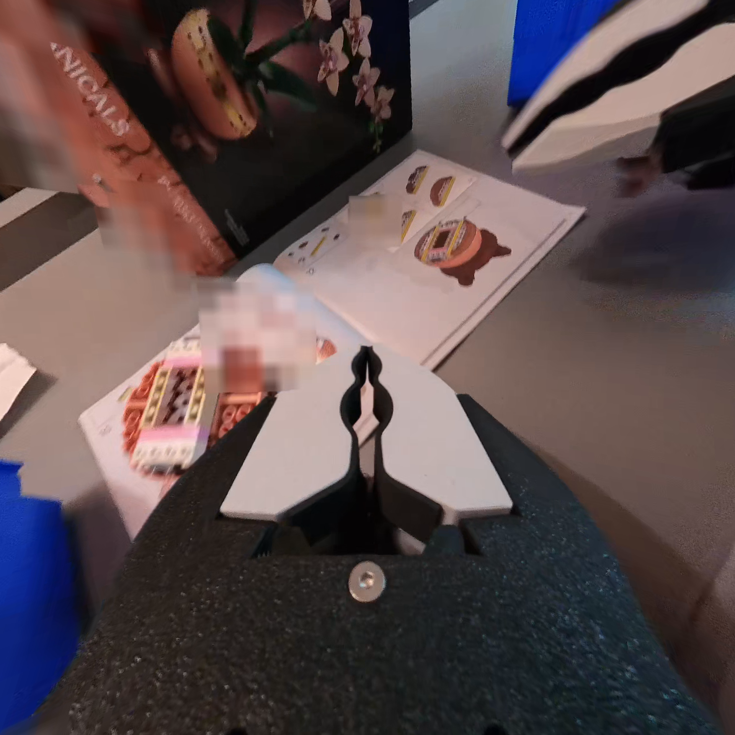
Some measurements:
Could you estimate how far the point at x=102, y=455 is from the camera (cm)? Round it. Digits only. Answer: 22
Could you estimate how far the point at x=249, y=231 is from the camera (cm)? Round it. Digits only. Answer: 28
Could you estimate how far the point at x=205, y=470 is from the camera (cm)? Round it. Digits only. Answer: 7
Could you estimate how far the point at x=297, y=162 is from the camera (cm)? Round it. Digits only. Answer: 27
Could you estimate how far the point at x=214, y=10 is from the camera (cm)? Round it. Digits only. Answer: 18
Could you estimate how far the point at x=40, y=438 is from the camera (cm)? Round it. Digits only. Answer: 24
